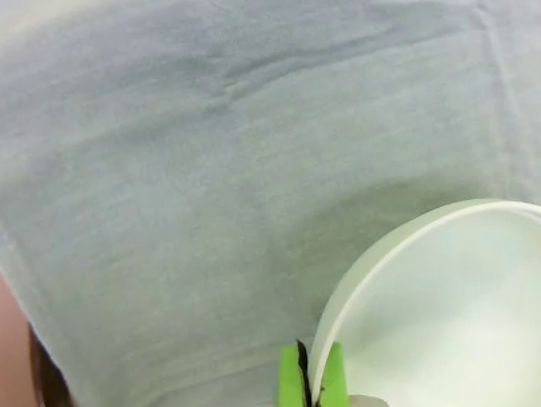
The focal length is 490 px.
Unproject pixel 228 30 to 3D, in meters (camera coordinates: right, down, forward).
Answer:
(-0.015, -0.060, 0.161)

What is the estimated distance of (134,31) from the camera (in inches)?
5.97

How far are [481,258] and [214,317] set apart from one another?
97 millimetres

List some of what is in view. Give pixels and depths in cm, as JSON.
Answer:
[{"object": "bowl", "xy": [475, 323], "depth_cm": 16.3}]

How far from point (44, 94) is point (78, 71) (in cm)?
1.4

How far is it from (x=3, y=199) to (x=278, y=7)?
11.8 cm

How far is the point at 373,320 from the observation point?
0.154m

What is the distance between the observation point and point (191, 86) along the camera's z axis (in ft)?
0.538

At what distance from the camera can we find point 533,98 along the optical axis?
0.203 metres

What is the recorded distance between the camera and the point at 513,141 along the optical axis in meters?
0.202

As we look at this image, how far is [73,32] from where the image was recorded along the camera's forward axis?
0.487 feet

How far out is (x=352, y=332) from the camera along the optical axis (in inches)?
5.99

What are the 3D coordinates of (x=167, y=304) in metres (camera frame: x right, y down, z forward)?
(-0.038, 0.037, 0.173)

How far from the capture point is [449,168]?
19.3 cm

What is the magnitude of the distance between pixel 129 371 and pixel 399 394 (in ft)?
0.332
